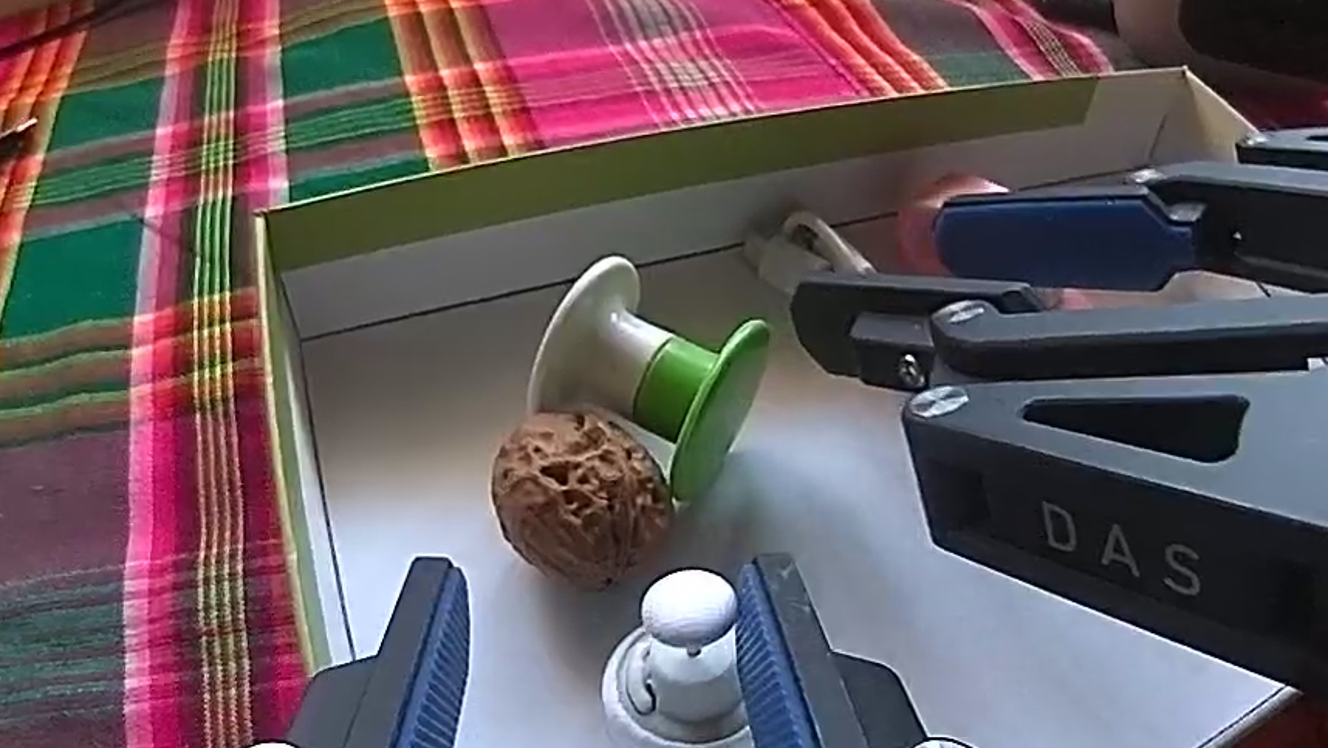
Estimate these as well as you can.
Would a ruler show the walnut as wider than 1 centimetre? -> yes
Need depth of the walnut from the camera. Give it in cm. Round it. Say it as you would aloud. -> fourteen centimetres
